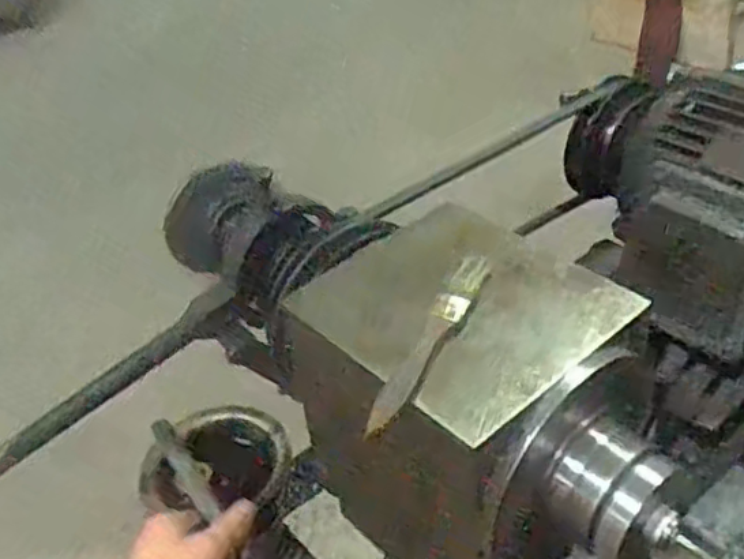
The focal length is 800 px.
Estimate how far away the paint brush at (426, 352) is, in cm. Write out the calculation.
Edge pixels: (483, 256), (374, 435)
Real size across the view: about 12.4 cm
Size in the image = sqrt((483 - 374)^2 + (435 - 256)^2) = 210 px
Depth = focal length * real size / size in the image = 800 * 12.4 / 210 = 47.2 cm
